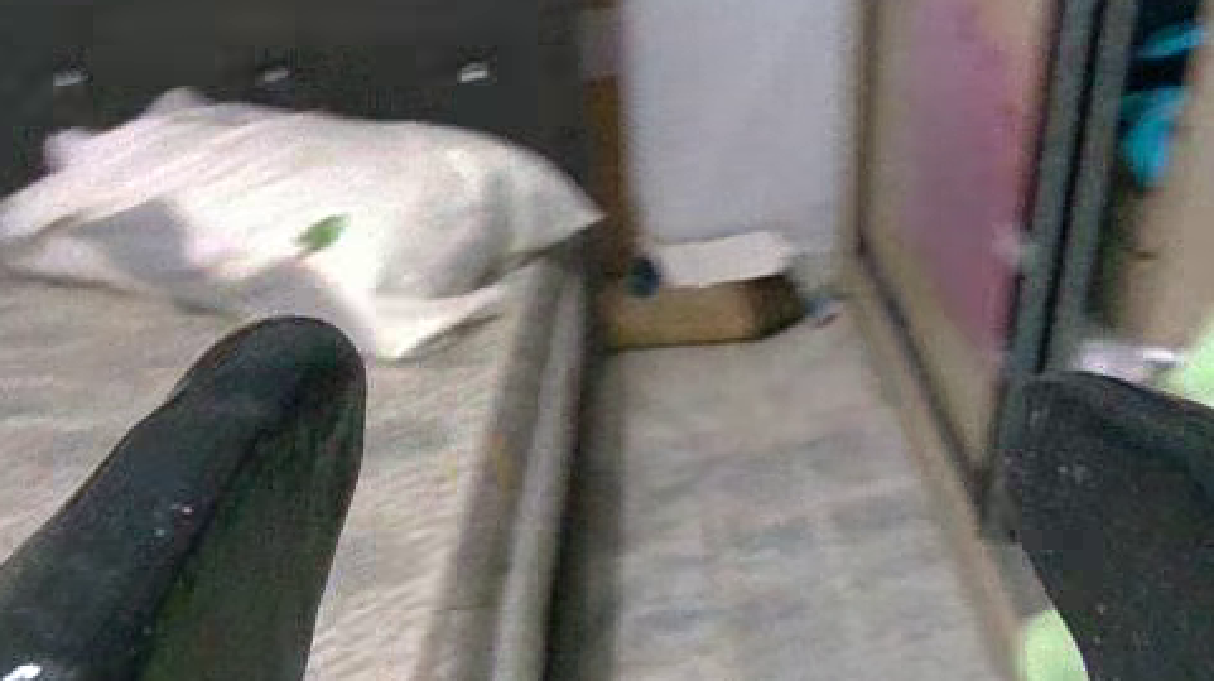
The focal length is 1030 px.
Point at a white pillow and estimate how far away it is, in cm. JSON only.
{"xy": [379, 228], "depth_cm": 98.4}
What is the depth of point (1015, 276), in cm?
102.1
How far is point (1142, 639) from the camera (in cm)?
8.3
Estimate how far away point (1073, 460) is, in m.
0.092
